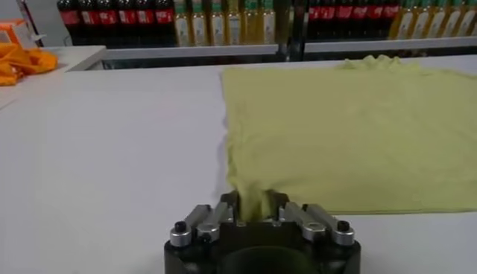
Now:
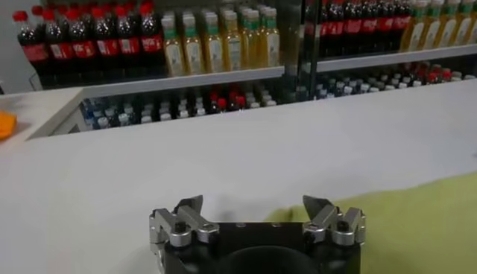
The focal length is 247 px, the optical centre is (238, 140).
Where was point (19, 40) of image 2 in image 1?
[58, 6]
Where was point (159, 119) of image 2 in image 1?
hidden
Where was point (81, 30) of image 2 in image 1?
[107, 1]
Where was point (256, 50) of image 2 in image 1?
[254, 28]
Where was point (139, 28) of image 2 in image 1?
[154, 2]
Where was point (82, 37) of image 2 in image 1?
[107, 7]
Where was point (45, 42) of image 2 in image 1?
[77, 9]
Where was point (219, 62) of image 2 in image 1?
[221, 37]
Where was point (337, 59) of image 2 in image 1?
[327, 42]
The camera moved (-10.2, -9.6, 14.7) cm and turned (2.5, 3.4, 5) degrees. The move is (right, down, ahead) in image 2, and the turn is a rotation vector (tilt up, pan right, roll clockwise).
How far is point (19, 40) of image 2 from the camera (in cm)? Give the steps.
Match in image 1: (58, 6)
Lens distortion: small
With the camera's turn undone = (58, 6) rotated by (-2.5, -3.4, -5) degrees = (28, 31)
Parallax in x = 28 - 19 = 9 px, too small to triangulate
Depth by eye: about 74.6 cm
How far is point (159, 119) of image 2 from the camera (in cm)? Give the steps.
Match in image 1: hidden, so can't triangulate
Depth by eye: about 99.3 cm
